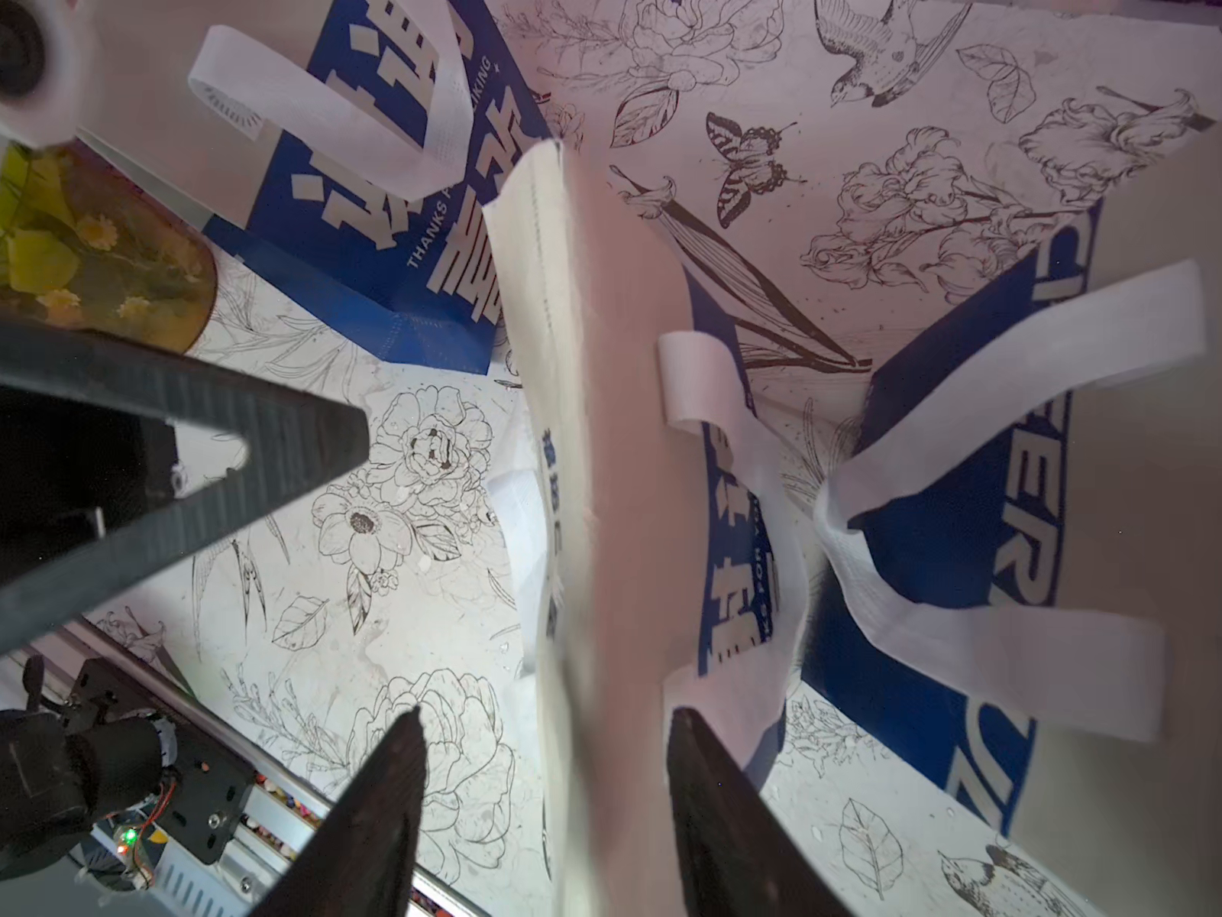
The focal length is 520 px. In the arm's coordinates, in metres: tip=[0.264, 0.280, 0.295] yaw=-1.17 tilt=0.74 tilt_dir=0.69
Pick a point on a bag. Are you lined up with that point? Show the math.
Bag: at (347, 212)
Spot straight below the gripper: (575, 713)
Offset right in the picture ≈ -0.139 m
Offset up in the picture ≈ 0.207 m
Picture right, in the arm's axes = (cos(yaw), sin(yaw)) = (cos(-1.17), sin(-1.17)) = (0.390, -0.921)
Picture up, in the arm's axes = (-sin(yaw), cos(yaw)) = (0.921, 0.390)
Move = offset right * picture right + offset up * picture up = -0.139 * (0.390, -0.921) + 0.207 * (0.921, 0.390) = (0.136, 0.209) m
New position = tip + move = (0.264, 0.280) + (0.136, 0.209) = (0.400, 0.489) m
Distance to move = sqrt(0.136^2 + 0.209^2) = 0.249 m
Lined up (within 0.02 m)? 0.249 >= 0.02, so no
